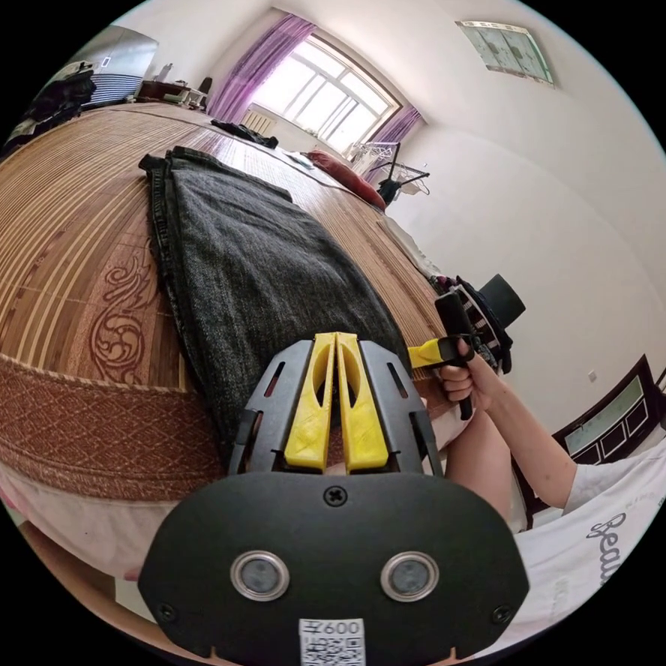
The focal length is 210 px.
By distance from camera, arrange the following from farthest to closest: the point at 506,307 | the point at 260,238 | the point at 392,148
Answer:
1. the point at 392,148
2. the point at 506,307
3. the point at 260,238

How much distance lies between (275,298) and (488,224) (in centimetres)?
458.5

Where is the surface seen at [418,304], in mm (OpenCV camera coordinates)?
(310, -106, 733)

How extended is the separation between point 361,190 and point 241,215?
6.927ft

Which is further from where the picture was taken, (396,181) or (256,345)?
(396,181)

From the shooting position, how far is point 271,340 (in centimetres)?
19.0

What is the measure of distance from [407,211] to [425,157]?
1.732 metres

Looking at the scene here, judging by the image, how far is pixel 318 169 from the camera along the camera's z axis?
1.577 meters

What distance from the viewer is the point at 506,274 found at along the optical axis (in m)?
2.851

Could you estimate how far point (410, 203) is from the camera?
13.933 ft

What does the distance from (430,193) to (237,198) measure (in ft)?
17.066

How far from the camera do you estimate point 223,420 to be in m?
0.126

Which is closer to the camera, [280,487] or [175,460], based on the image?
[280,487]

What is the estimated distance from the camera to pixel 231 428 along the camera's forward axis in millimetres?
127

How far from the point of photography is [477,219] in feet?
10.488

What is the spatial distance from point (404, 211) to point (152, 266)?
536.3 cm

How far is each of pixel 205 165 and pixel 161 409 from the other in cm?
47.4

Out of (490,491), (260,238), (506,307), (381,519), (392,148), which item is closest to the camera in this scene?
(381,519)

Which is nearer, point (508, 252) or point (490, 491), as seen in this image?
point (490, 491)

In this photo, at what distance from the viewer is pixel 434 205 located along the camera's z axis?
3842 mm

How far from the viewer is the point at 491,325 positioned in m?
0.955

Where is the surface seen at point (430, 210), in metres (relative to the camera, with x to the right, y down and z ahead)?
(2.139, -2.685, 3.905)

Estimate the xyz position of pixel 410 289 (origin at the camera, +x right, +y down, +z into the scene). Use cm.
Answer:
(29.9, -17.0, 77.5)
